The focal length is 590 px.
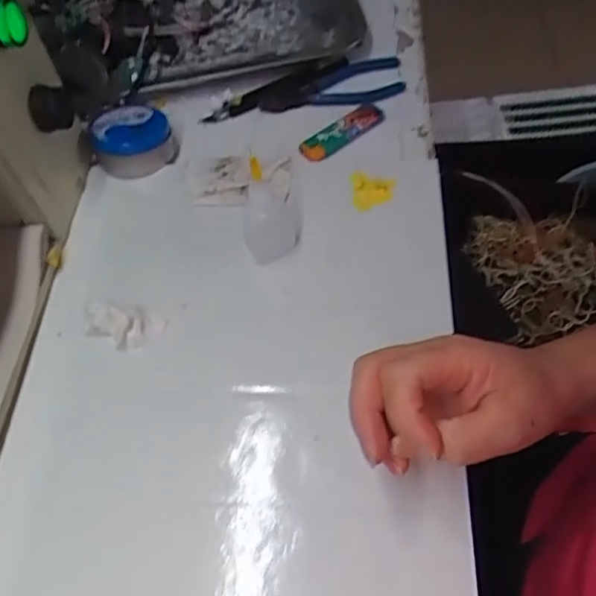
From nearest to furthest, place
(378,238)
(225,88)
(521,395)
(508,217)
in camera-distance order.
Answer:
(521,395) → (378,238) → (225,88) → (508,217)

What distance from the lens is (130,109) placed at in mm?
471

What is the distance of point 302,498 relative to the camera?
13.05 inches

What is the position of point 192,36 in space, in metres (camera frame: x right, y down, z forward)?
(-0.095, -0.236, 0.536)

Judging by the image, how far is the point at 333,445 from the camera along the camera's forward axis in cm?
34.8

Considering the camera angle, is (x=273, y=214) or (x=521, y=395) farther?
(x=273, y=214)

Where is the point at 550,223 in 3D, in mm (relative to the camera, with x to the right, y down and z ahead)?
(313, -92, 732)

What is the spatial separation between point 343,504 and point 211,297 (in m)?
0.167

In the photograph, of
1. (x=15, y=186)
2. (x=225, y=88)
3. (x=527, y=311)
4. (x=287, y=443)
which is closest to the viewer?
(x=287, y=443)

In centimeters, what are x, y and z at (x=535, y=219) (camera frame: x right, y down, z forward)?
(29.5, -9.8, 73.5)

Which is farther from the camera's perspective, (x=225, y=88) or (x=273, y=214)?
(x=225, y=88)

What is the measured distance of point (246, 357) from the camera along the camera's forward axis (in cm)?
38.4

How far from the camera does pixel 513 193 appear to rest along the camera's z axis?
28.88 inches

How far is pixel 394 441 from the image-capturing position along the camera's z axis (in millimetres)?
289

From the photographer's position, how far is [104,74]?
0.484 meters

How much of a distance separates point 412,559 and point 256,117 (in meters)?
0.366

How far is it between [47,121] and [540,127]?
2.816 ft

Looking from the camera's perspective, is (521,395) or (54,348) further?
(54,348)

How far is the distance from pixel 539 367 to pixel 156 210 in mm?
292

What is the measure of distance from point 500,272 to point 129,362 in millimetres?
475

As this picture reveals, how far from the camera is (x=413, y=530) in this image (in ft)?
1.035

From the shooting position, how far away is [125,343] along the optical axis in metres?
0.392
